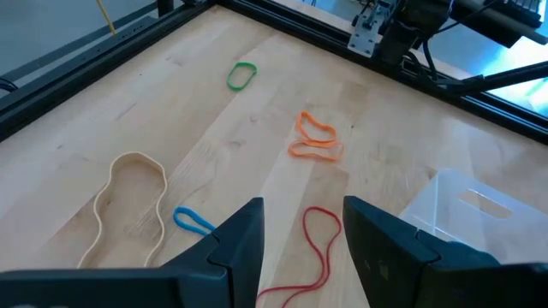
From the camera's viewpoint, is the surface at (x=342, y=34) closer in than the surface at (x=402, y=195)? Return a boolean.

false

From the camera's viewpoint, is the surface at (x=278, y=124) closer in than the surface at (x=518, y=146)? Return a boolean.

true

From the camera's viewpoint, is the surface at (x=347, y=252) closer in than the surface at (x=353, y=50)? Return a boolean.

true

